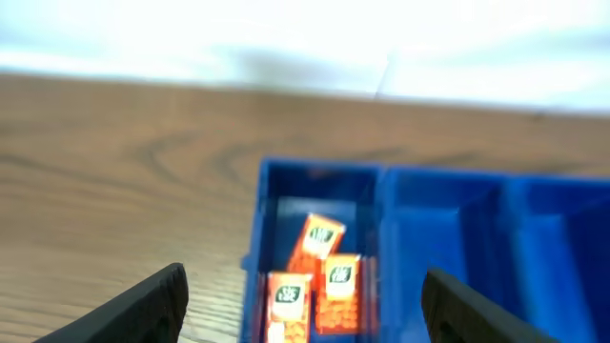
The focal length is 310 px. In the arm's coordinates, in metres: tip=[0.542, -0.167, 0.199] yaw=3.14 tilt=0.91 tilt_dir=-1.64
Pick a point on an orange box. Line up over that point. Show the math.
Orange box: at (289, 295)
Spot straight below the gripper: (291, 304)
Gap right in the image ≈ -0.002 m
Gap up in the image ≈ 0.006 m
Image right, in the arm's axes = (cos(yaw), sin(yaw)) = (cos(3.14), sin(3.14)) = (-1.000, 0.002)
Image up, in the arm's axes = (-sin(yaw), cos(yaw)) = (-0.002, -1.000)
Move = gap right × image right + gap up × image up = -0.002 × (-1.000, 0.002) + 0.006 × (-0.002, -1.000) = (0.002, -0.006) m
New position = tip + move = (0.542, -0.167) + (0.002, -0.006) = (0.544, -0.173) m
Length of the move = √(0.002² + (-0.006)²) = 0.006 m
Already lined up (within 0.02 m)? 0.006 < 0.02, so yes
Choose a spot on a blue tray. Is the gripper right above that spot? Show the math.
Blue tray: at (511, 230)
Spot straight below the gripper: (291, 304)
Gap right in the image ≈ 0.161 m
Gap up in the image ≈ 0.055 m
Image right, in the arm's axes = (cos(yaw), sin(yaw)) = (cos(3.14), sin(3.14)) = (-1.000, 0.002)
Image up, in the arm's axes = (-sin(yaw), cos(yaw)) = (-0.002, -1.000)
Move = gap right × image right + gap up × image up = 0.161 × (-1.000, 0.002) + 0.055 × (-0.002, -1.000) = (-0.161, -0.055) m
New position = tip + move = (0.542, -0.167) + (-0.161, -0.055) = (0.381, -0.222) m
Length of the move = √((-0.161)² + (-0.055)²) = 0.170 m
Lined up (within 0.02 m)? 0.170 ≥ 0.02, so no
